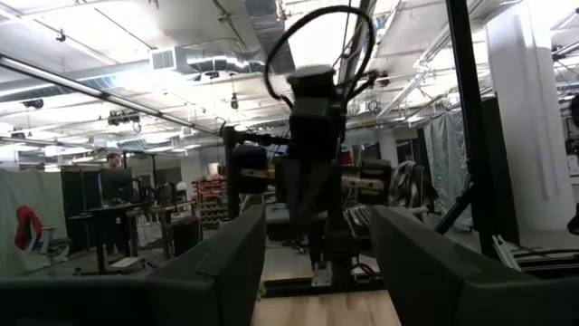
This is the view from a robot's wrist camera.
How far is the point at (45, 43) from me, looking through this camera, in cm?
310.0 cm
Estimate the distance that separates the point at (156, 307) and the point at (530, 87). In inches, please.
174.0 in
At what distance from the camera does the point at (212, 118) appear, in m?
5.342 m
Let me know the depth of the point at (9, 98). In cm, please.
360.7 cm
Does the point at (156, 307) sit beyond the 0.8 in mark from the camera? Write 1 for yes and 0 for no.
1
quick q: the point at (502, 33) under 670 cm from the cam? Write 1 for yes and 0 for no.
1
